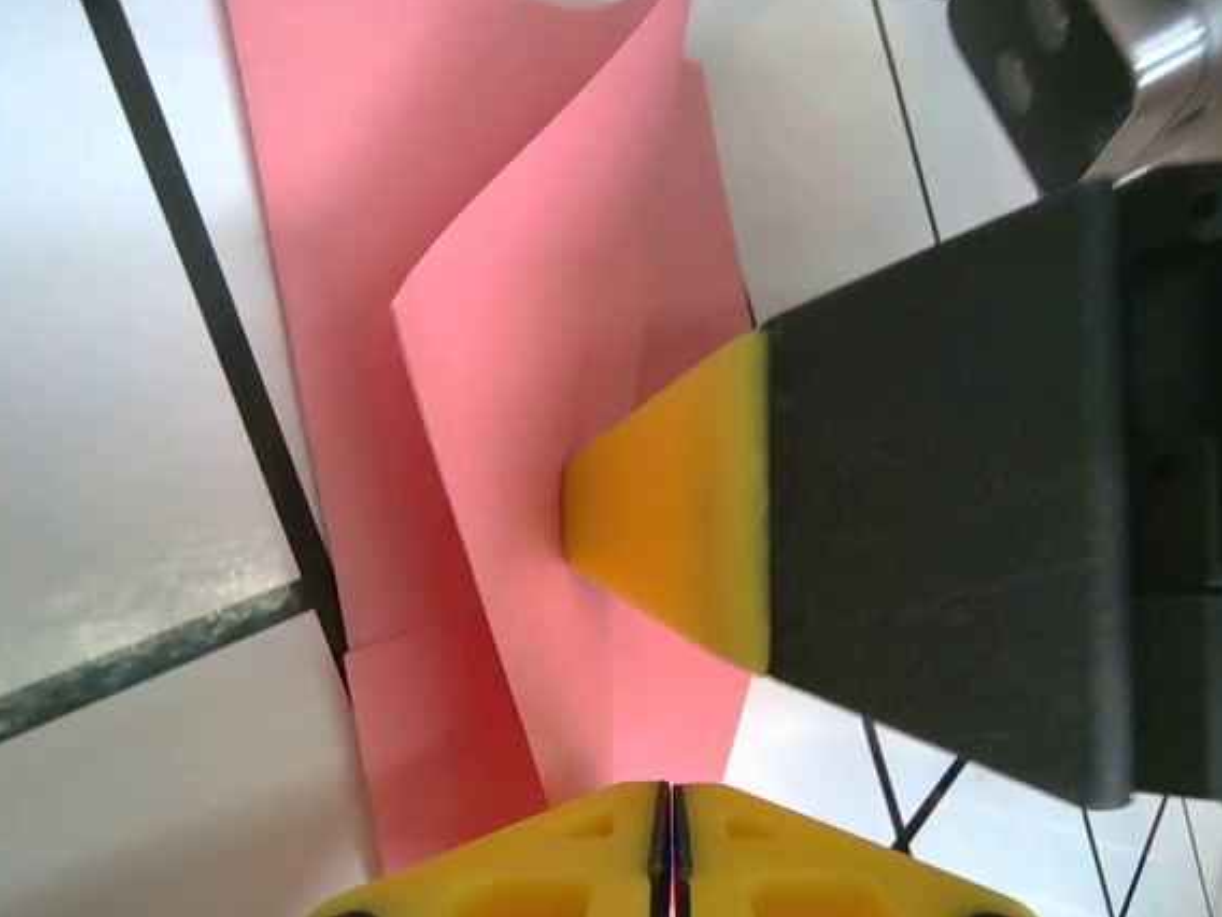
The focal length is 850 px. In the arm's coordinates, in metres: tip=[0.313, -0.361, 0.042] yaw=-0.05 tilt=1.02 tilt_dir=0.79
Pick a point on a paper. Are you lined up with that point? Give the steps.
Paper: at (532, 128)
Spot straight below the gripper: (503, 801)
Gap right in the picture ≈ -0.002 m
Gap up in the picture ≈ 0.101 m
Picture right, in the arm's axes = (cos(yaw), sin(yaw)) = (cos(-0.05), sin(-0.05)) = (0.999, -0.050)
Picture up, in the arm's axes = (-sin(yaw), cos(yaw)) = (0.050, 0.999)
Move = gap right · picture right + gap up · picture up = -0.002 · (0.999, -0.050) + 0.101 · (0.050, 0.999) = (0.003, 0.101) m
Target = tip + move = (0.313, -0.361) + (0.003, 0.101) = (0.316, -0.260) m
Length of the move = √(0.003² + 0.101²) = 0.101 m
Lined up (within 0.02 m)? 0.101 ≥ 0.02, so no
